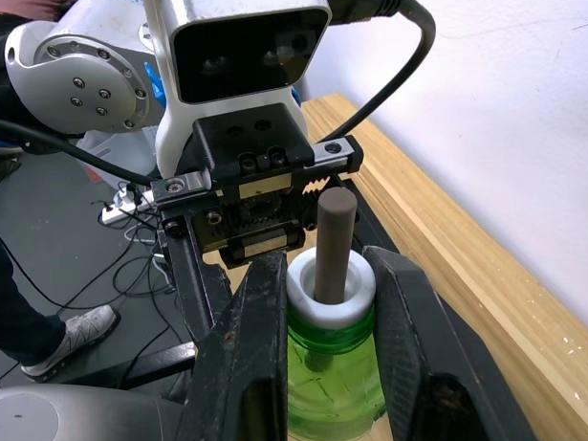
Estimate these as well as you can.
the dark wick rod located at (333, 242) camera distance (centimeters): 7.6
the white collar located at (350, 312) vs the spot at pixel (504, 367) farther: spot at pixel (504, 367)
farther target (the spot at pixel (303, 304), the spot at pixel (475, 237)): spot at pixel (475, 237)
